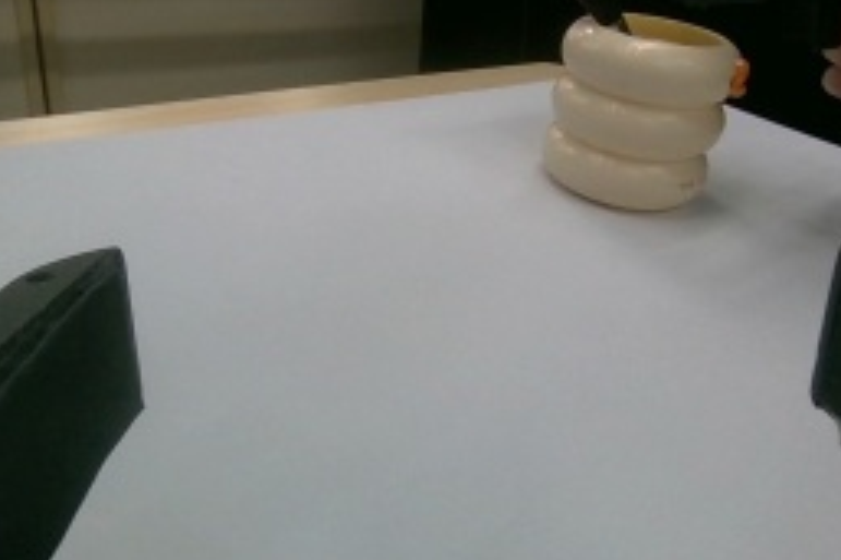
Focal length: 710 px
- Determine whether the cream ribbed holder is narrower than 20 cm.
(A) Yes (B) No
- (A) Yes
